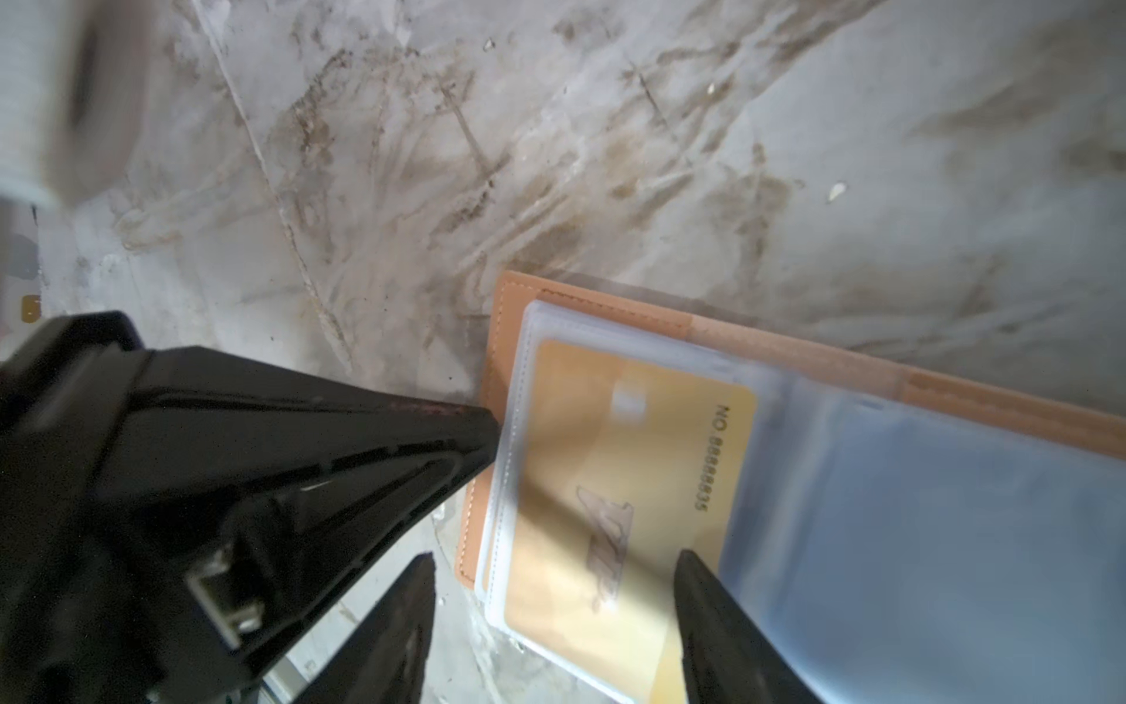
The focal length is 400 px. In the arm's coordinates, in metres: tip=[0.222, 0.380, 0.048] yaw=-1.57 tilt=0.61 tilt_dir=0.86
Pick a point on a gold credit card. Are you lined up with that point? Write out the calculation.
Gold credit card: at (609, 488)
Spot straight below the gripper: (585, 541)
Error right in the picture ~ 0.007 m
Error up in the picture ~ 0.015 m
Picture right, in the arm's axes = (cos(yaw), sin(yaw)) = (cos(-1.57), sin(-1.57)) = (0.001, -1.000)
Picture up, in the arm's axes = (-sin(yaw), cos(yaw)) = (1.000, 0.001)
Move = error right * picture right + error up * picture up = 0.007 * (0.001, -1.000) + 0.015 * (1.000, 0.001) = (0.015, -0.007) m
New position = tip + move = (0.222, 0.380) + (0.015, -0.007) = (0.237, 0.373) m
Length of the move = sqrt(0.015**2 + (-0.007)**2) = 0.017 m
Lined up (within 0.02 m)? 0.017 < 0.02, so yes
